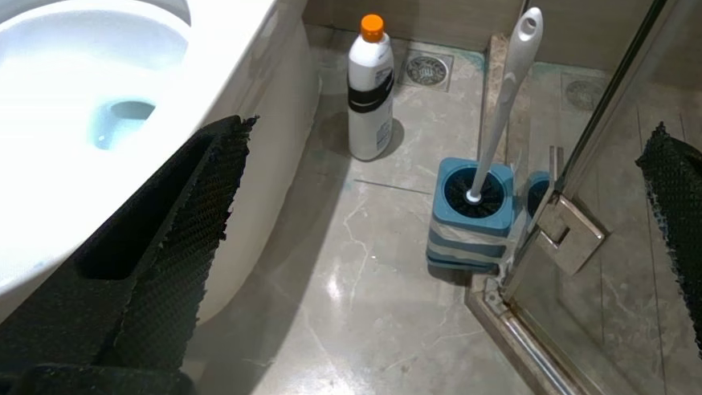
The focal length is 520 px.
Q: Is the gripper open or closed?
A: Open
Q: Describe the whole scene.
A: This is a bathroom with a shiny tiled floor, seen from between two black gripper fingers. A white toilet is on the left, and a white bottle with an orange cap stands on the floor near a drain. On the right, a long-handled brush sits in a blue holder next to a glass door with a metal hinge.
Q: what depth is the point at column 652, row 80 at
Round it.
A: ~32 centimeters
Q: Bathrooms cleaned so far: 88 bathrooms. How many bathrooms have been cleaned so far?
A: So far, 88 bathrooms have been cleaned.
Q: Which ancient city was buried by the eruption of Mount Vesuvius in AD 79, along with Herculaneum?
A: Pompeii
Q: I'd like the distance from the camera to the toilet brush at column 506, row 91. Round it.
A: ~48 centimeters
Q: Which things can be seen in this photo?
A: Toilet, bottle, toilet brush, holder, floor drains, glass door
